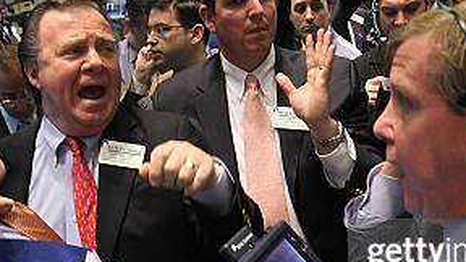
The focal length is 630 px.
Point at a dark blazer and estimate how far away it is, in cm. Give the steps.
Pixel: (293, 144)
Endpoints: (194, 67), (347, 199)
Apparent size = √((347 - 194)² + (199 - 67)²) = 202 px
Physical size ≈ 45.3 cm
Distance = focal length · physical size / apparent size = 630 · 45.3 / 202 = 141.3 cm
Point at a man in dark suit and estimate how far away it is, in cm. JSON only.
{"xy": [296, 126], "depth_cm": 141.2}
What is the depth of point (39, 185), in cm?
122.9
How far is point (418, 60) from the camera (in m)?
0.811
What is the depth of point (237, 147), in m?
1.474
